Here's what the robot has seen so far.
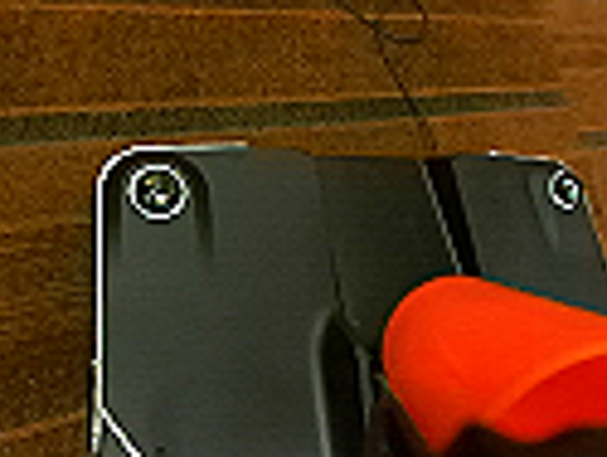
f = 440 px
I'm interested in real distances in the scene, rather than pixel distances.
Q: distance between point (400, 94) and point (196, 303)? Around 669 mm
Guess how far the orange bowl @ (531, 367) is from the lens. Around 124 mm
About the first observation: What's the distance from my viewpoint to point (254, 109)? Around 821 mm
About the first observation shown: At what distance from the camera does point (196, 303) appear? Around 430 mm
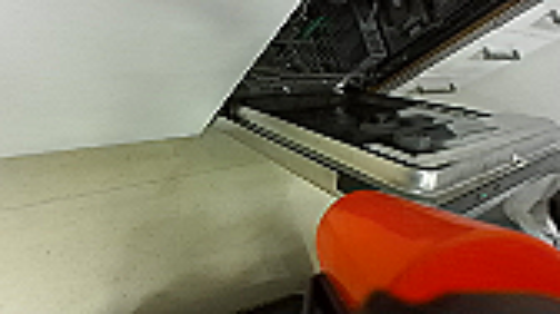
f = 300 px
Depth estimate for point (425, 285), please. Around 80 mm
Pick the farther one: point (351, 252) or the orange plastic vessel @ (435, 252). Point (351, 252)
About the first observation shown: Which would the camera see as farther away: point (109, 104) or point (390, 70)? Point (390, 70)
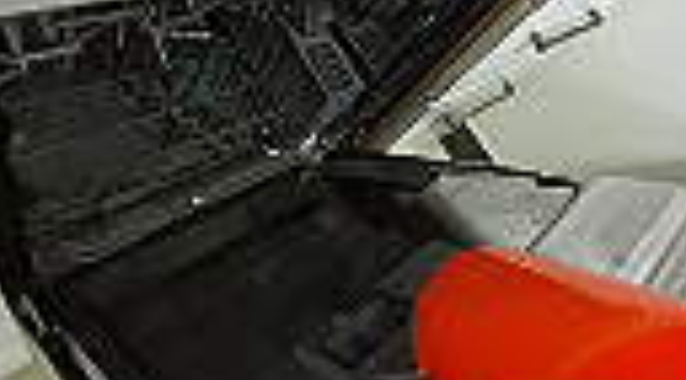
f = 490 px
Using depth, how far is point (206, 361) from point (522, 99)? Around 988 mm
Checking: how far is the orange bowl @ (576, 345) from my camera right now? Around 98 mm
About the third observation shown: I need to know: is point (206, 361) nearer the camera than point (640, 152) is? Yes
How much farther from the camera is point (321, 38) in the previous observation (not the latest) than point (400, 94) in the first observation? 179 mm
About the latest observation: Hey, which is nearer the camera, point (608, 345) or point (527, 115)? Point (608, 345)
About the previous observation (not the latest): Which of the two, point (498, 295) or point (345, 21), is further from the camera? Point (345, 21)
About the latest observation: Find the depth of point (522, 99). Around 1177 mm
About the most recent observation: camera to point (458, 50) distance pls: Around 701 mm
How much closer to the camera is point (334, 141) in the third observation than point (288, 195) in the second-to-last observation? 237 mm
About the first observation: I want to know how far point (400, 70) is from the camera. Around 917 mm
